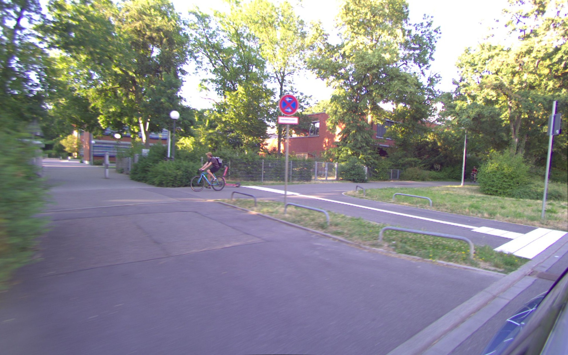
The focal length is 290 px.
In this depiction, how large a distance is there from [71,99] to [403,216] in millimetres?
35562

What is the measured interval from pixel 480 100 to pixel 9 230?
24076 mm

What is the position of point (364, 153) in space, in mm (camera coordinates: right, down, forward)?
(7675, -1754, 26727)

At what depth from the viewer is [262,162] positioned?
65.1ft

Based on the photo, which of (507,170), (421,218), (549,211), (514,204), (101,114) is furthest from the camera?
(101,114)

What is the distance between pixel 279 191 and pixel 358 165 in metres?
11.3

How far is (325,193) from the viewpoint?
44.3 feet

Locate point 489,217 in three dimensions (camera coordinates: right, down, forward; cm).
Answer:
(643, 130, 905)

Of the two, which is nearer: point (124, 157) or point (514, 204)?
point (514, 204)

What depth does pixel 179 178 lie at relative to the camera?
14.6 meters

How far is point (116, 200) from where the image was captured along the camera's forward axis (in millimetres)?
9115

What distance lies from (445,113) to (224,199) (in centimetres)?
1579

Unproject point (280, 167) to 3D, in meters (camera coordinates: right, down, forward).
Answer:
(0.06, -0.46, 20.61)

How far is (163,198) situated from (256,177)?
10102 mm

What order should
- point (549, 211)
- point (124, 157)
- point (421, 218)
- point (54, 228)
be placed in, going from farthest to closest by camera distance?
1. point (124, 157)
2. point (549, 211)
3. point (421, 218)
4. point (54, 228)

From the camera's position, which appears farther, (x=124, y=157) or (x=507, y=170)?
(x=124, y=157)

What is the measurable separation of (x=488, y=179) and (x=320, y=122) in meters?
30.7

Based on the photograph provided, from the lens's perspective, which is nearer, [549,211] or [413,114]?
[549,211]

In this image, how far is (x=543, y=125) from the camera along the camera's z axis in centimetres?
1785

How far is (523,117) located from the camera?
20.7m

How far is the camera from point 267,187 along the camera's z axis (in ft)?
50.8

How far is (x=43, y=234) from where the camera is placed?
5.28m

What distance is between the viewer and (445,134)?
116ft
